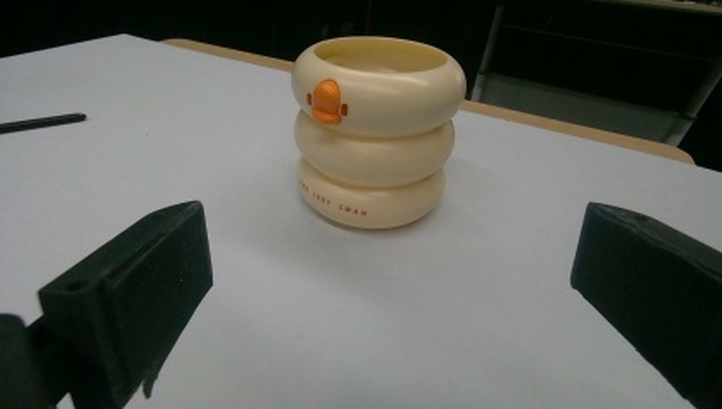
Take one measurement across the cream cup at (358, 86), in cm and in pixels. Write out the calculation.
True span ≈ 9.5 cm
Endpoints: (293, 86), (465, 86)
Span in the image = 465 - 293 = 172 px
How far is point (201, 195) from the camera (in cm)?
26.1
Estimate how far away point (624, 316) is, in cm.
7.7
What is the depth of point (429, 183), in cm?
23.0
